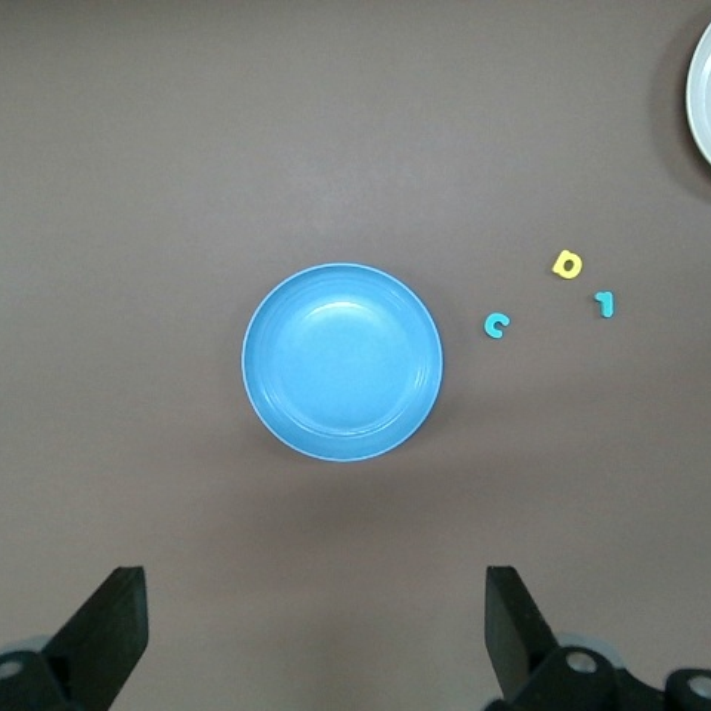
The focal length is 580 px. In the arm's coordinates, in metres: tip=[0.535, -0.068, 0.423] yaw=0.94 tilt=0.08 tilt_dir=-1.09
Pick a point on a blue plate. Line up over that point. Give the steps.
Blue plate: at (342, 362)
Going straight down, the gripper lands at: (359, 355)
Offset right in the picture: about -0.017 m
Offset up in the picture: about -0.006 m
Picture right, in the arm's axes = (cos(yaw), sin(yaw)) = (cos(0.94), sin(0.94)) = (0.590, 0.808)
Picture up, in the arm's axes = (-sin(yaw), cos(yaw)) = (-0.808, 0.590)
Move = offset right * picture right + offset up * picture up = -0.017 * (0.590, 0.808) + (-0.006) * (-0.808, 0.590) = (-0.005, -0.017) m
New position = tip + move = (0.535, -0.068) + (-0.005, -0.017) = (0.530, -0.085) m
Distance to move = sqrt((-0.005)^2 + (-0.017)^2) = 0.018 m
Lined up to begin with (within 0.02 m)? 0.018 < 0.02, so yes
